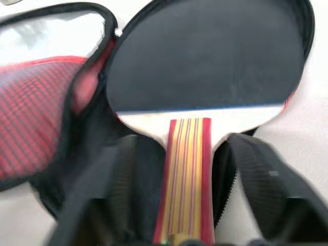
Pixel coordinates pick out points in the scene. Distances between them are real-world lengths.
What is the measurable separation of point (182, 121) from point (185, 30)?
10.6 centimetres

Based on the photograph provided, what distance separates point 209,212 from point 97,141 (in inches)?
4.38

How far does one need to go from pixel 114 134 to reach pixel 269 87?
124 millimetres

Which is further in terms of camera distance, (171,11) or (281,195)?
(171,11)

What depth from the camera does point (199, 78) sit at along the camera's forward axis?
6.32 inches

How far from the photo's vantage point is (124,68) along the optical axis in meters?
0.189

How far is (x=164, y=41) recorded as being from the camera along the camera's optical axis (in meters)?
0.195

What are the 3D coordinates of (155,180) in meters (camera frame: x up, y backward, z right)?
(-0.040, -0.141, -0.004)

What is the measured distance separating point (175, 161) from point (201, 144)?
0.018 metres

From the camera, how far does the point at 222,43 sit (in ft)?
0.564

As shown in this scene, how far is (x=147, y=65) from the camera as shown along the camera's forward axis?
0.608ft

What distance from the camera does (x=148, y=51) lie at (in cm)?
19.5

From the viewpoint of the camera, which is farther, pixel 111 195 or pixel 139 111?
pixel 139 111

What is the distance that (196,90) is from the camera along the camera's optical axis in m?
0.155

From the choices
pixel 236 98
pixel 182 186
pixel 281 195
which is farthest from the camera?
pixel 236 98

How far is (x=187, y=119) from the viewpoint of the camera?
0.444 ft

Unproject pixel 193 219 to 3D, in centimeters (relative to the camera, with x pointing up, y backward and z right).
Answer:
(-4.4, -9.2, 1.4)
